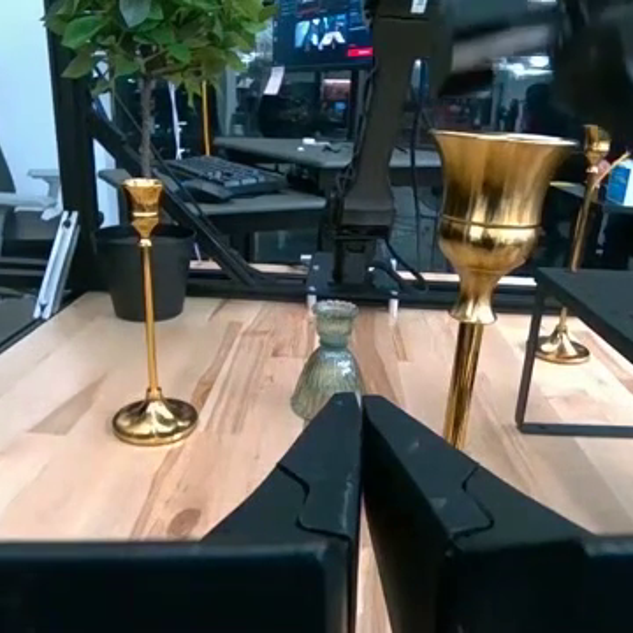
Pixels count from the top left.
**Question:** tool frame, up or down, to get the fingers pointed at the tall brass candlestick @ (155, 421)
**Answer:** Down

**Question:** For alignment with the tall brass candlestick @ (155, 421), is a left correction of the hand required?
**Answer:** Yes

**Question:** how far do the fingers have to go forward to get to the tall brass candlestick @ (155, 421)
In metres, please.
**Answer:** 0.298 m

